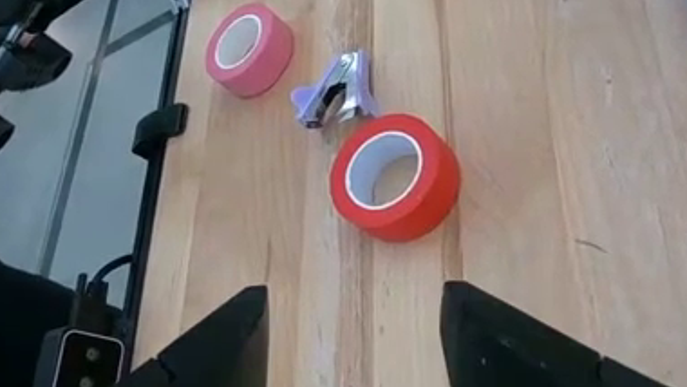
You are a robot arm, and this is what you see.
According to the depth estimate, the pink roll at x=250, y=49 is 40 centimetres from the camera.
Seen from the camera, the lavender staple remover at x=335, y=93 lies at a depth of 35 centimetres.
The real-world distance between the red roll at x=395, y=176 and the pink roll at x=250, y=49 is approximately 16 centimetres.
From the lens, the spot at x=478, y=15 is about 32 centimetres away.
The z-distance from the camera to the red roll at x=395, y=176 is 30 centimetres.
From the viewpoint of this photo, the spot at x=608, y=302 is 24 centimetres away.
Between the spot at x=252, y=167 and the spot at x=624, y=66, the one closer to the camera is the spot at x=624, y=66.
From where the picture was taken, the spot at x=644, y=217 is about 24 centimetres away.
